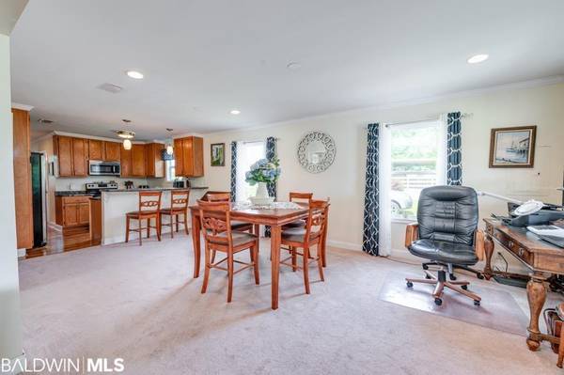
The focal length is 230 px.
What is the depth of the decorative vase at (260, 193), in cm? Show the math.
Opposite edges: (250, 198), (274, 198)
Actual size ≈ 32.5 cm
Size in the image = 274 − 250 = 24 px
Distance = focal length × actual size / size in the image = 230 × 32.5 / 24 = 311.5 cm
